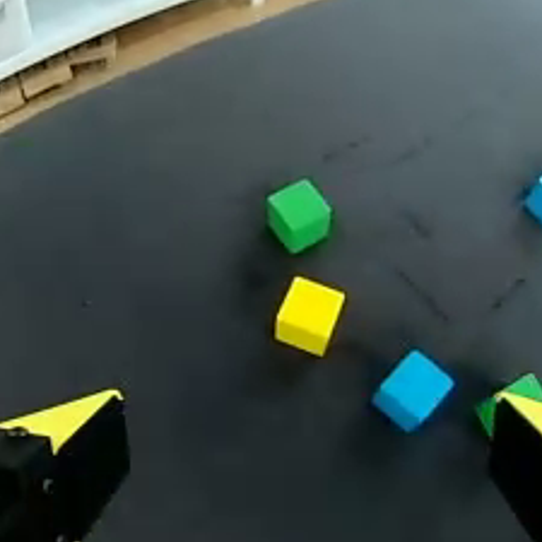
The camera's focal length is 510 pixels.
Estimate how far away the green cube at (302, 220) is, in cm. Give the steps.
True size ≈ 3.8 cm
Edges: (287, 189), (313, 243)
Apparent size = sqrt((313 - 287)^2 + (243 - 189)^2) = 60 px
Depth = focal length * true size / apparent size = 510 * 3.8 / 60 = 32.3 cm
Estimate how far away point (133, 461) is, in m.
0.243
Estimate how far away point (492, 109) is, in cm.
43.3
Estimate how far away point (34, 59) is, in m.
1.341
